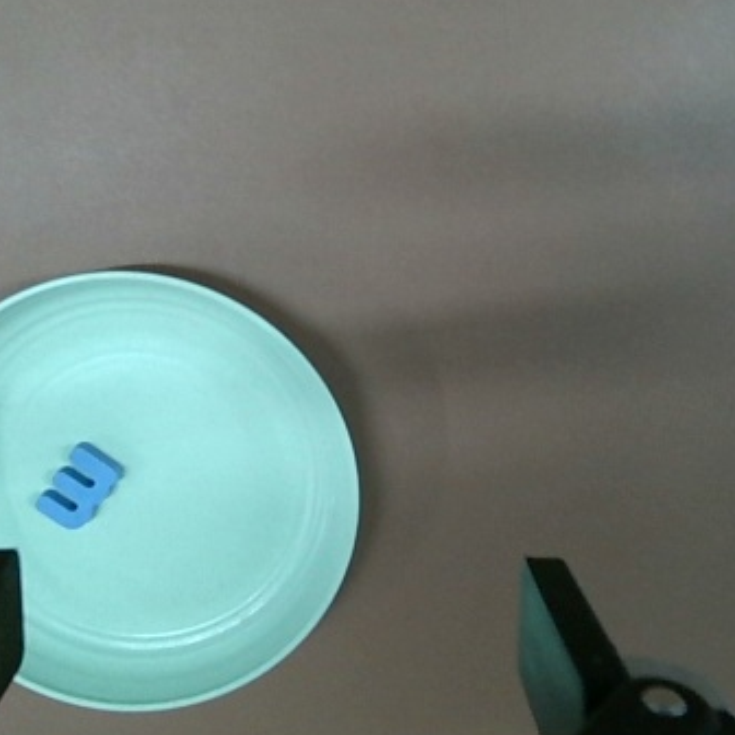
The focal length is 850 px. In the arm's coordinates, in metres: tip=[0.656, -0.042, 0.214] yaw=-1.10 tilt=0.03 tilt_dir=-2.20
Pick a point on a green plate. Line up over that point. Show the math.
Green plate: at (211, 401)
Going straight down, the gripper lands at: (296, 372)
Offset right in the picture ≈ -0.039 m
Offset up in the picture ≈ -0.016 m
Picture right, in the arm's axes = (cos(yaw), sin(yaw)) = (cos(-1.10), sin(-1.10)) = (0.454, -0.891)
Picture up, in the arm's axes = (-sin(yaw), cos(yaw)) = (0.891, 0.454)
Move = offset right × picture right + offset up × picture up = -0.039 × (0.454, -0.891) + (-0.016) × (0.891, 0.454) = (-0.032, 0.027) m
Goal = tip + move = (0.656, -0.042) + (-0.032, 0.027) = (0.624, -0.015) m
Length of the move = √((-0.032)² + 0.027²) = 0.042 m
Lined up before the move (within 0.02 m)? 0.042 ≥ 0.02, so no
